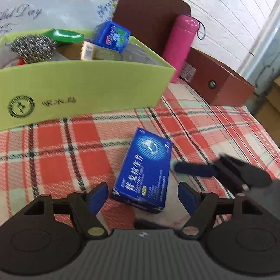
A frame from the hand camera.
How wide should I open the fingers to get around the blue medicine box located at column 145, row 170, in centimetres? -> Approximately 5.5 cm.
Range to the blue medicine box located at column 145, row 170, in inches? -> Approximately 6.9 in.
